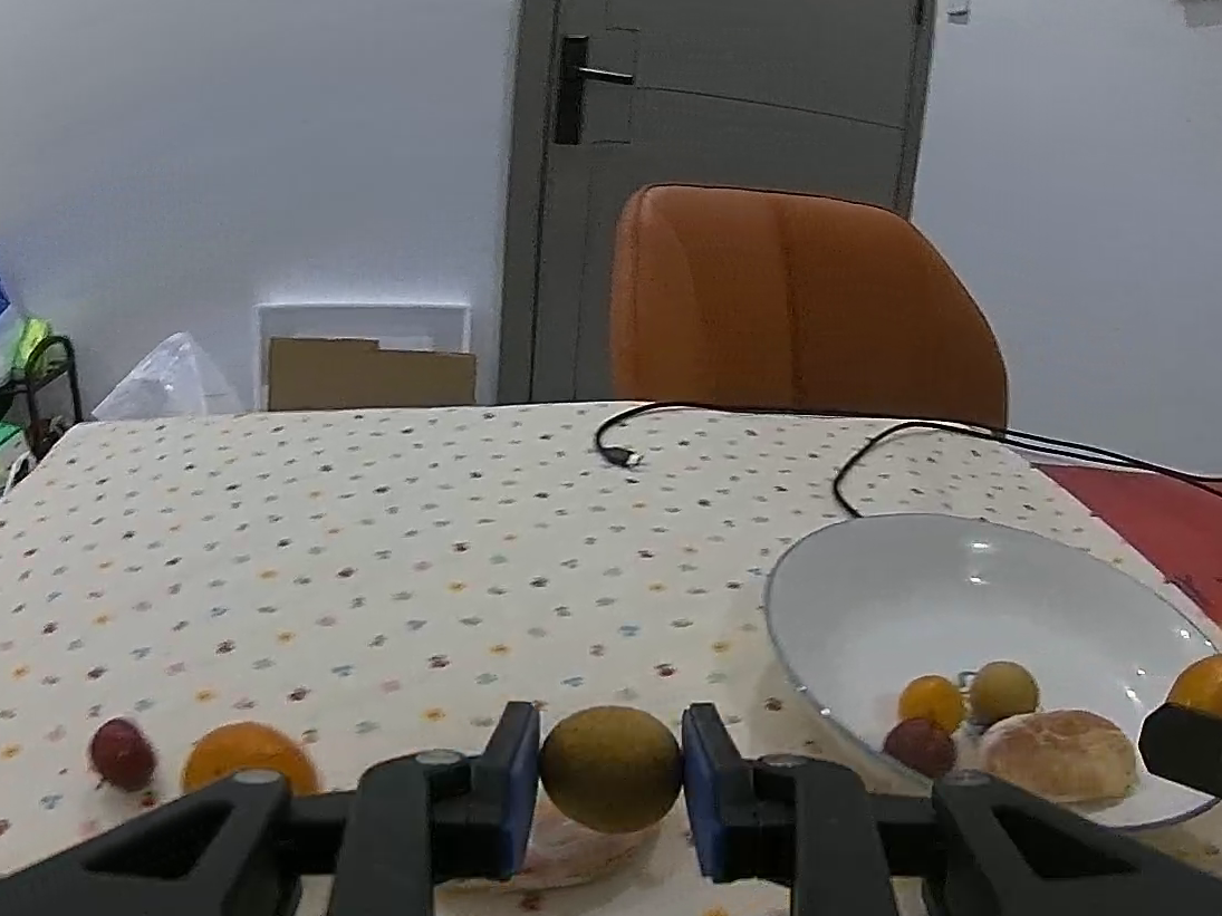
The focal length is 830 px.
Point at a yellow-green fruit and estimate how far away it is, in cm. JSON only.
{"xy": [611, 767], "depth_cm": 13.1}
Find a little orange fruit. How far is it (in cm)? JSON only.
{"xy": [929, 700], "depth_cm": 27.5}
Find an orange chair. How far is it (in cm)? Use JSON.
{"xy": [804, 307], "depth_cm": 76.9}
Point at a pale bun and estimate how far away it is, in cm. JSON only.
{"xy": [558, 859], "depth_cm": 21.7}
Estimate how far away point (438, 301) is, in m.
1.664
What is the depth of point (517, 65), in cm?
145.6
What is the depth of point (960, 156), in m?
1.466
